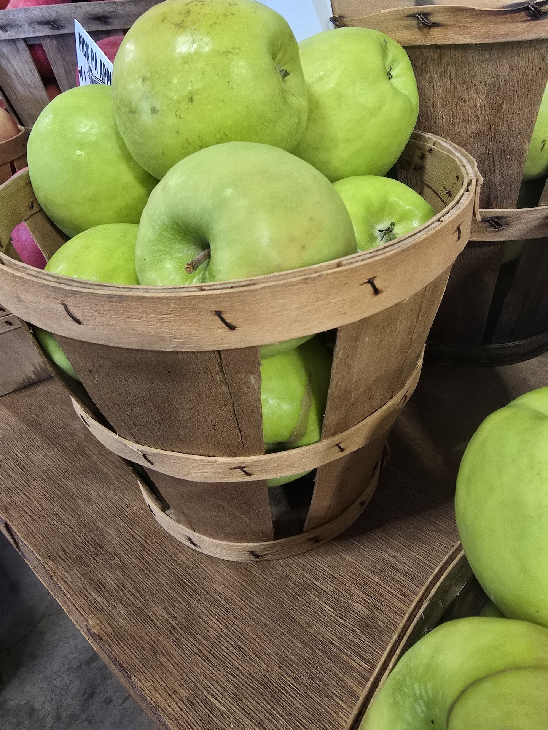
- Euclidean distance the wooden plank near [370, 388] to the green apple near [240, 218]: 9.3 cm
- length estimate for the green apple near [240, 218]: 7.7 cm
- the green apple near [240, 218] vs the wooden plank near [370, 388] nearer: The green apple
- depth at the basket wooden slat near [254, 461]: 28.1 cm
